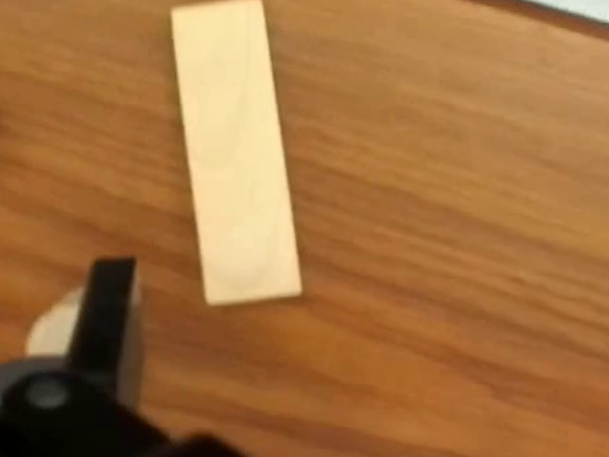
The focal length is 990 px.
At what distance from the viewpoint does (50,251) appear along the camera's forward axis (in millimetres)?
321

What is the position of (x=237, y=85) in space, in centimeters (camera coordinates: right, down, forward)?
(-2.1, -4.6, 31.3)

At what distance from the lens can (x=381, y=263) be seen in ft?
1.068

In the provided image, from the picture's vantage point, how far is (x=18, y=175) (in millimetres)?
318

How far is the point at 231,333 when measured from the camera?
1.072 ft

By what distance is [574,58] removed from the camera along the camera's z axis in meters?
0.322

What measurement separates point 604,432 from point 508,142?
0.100 meters

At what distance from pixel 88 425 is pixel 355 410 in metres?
0.229

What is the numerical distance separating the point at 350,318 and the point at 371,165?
0.051 m

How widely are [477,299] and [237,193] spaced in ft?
0.281

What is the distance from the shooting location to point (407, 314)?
0.328 metres

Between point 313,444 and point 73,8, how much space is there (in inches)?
6.42

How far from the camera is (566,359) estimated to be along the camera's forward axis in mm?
331

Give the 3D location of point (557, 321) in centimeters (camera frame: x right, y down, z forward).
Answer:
(8.2, 3.0, 33.0)

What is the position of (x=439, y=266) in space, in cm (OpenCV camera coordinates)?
(4.4, 1.2, 32.6)

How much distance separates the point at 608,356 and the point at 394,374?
0.070 m

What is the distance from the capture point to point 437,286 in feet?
1.073

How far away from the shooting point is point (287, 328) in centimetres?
32.7
